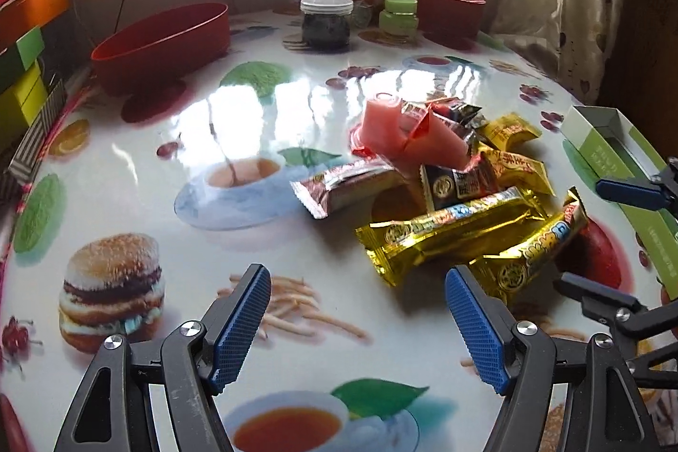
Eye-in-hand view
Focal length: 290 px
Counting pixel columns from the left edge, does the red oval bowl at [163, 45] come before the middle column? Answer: yes
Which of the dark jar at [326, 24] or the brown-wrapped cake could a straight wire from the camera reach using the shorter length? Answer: the brown-wrapped cake
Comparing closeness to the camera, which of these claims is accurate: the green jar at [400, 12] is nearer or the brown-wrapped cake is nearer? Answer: the brown-wrapped cake is nearer
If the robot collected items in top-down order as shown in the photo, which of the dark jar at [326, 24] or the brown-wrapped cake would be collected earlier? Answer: the dark jar
